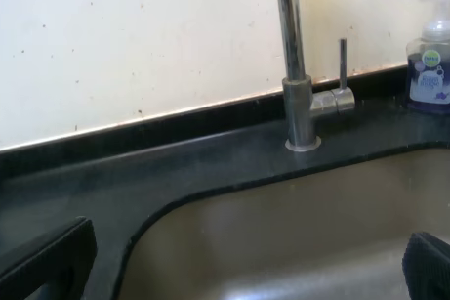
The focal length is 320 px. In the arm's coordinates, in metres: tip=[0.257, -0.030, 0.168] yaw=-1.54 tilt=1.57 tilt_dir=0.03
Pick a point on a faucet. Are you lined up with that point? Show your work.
Faucet: at (292, 59)
Going straight down, the gripper lands: below the picture
Error right in the picture ≈ 0.038 m
Error up in the picture ≈ 0.304 m
Picture right, in the arm's axes = (cos(yaw), sin(yaw)) = (cos(-1.54), sin(-1.54)) = (0.031, -1.000)
Picture up, in the arm's axes = (-sin(yaw), cos(yaw)) = (1.000, 0.031)
Move = error right * picture right + error up * picture up = 0.038 * (0.031, -1.000) + 0.304 * (1.000, 0.031) = (0.305, -0.029) m
New position = tip + move = (0.257, -0.030) + (0.305, -0.029) = (0.562, -0.059) m
Length of the move = sqrt(0.305^2 + (-0.029)^2) = 0.306 m
Lined up (within 0.02 m)? 0.306 >= 0.02, so no
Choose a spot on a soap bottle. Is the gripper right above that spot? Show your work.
Soap bottle: at (438, 66)
Going straight down, the gripper lands: below the picture
Error right in the picture ≈ 0.236 m
Error up in the picture ≈ 0.359 m
Picture right, in the arm's axes = (cos(yaw), sin(yaw)) = (cos(-1.54), sin(-1.54)) = (0.031, -1.000)
Picture up, in the arm's axes = (-sin(yaw), cos(yaw)) = (1.000, 0.031)
Move = error right * picture right + error up * picture up = 0.236 * (0.031, -1.000) + 0.359 * (1.000, 0.031) = (0.366, -0.225) m
New position = tip + move = (0.257, -0.030) + (0.366, -0.225) = (0.623, -0.255) m
Length of the move = sqrt(0.366^2 + (-0.225)^2) = 0.430 m
Lined up (within 0.02 m)? 0.430 >= 0.02, so no
